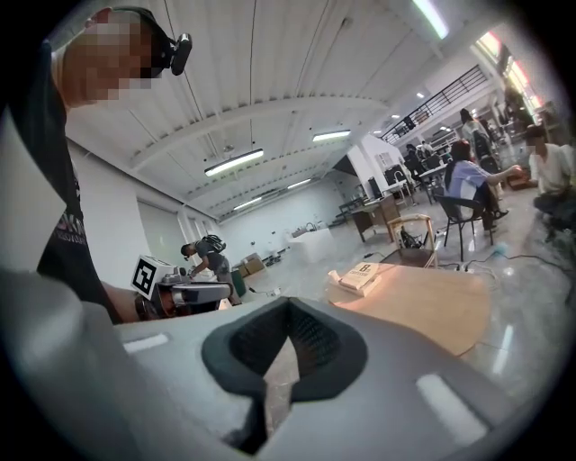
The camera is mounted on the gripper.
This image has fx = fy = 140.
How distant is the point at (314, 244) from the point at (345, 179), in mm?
Around 3681 millimeters.

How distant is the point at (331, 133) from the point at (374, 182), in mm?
Around 2646 millimeters.

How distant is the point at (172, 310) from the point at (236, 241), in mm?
Around 4720 millimeters.

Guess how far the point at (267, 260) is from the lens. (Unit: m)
4.772 meters.

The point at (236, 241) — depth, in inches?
Approximately 181.0 inches.

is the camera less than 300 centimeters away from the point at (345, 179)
no

